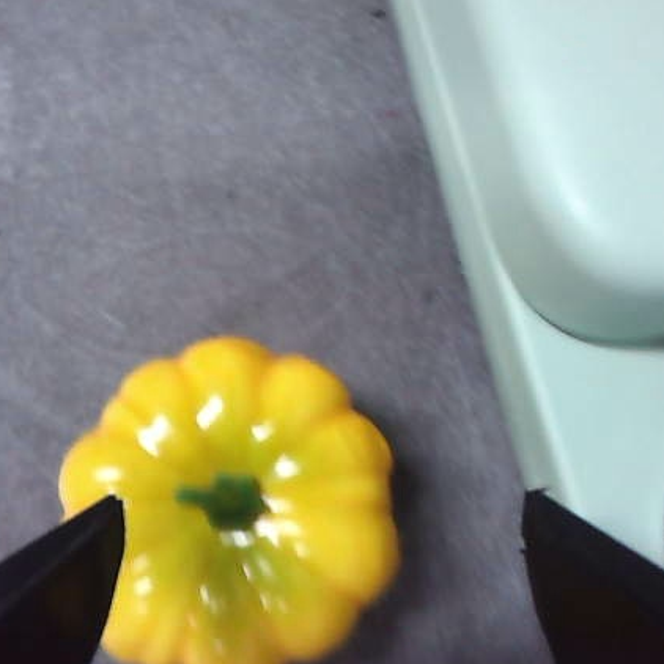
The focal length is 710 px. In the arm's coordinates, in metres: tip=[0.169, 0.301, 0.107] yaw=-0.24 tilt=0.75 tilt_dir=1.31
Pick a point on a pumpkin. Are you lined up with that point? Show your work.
Pumpkin: pixel (228, 507)
Going straight down, the gripper lands at: (323, 539)
Error right in the image ≈ -0.021 m
Error up in the image ≈ 0.007 m
Image right, in the arm's axes = (cos(yaw), sin(yaw)) = (cos(-0.24), sin(-0.24)) = (0.971, -0.238)
Image up, in the arm's axes = (-sin(yaw), cos(yaw)) = (0.238, 0.971)
Move = error right × image right + error up × image up = -0.021 × (0.971, -0.238) + 0.007 × (0.238, 0.971) = (-0.019, 0.012) m
Target = tip + move = (0.169, 0.301) + (-0.019, 0.012) = (0.150, 0.313) m
Length of the move = √((-0.019)² + 0.012²) = 0.022 m
Lined up (within 0.02 m)? 0.022 ≥ 0.02, so no
